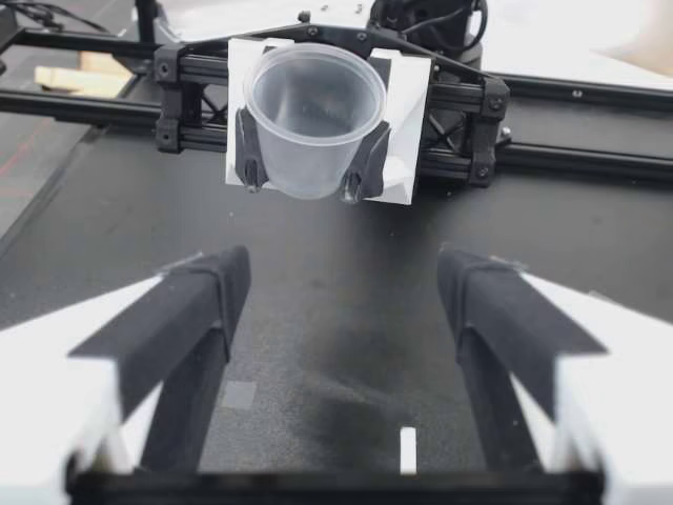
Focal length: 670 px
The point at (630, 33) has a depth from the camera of 91.7cm.
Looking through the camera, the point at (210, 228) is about 56.6cm away.
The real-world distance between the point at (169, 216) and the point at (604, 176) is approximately 43.3cm.
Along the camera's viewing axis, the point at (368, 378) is 44.3cm out.
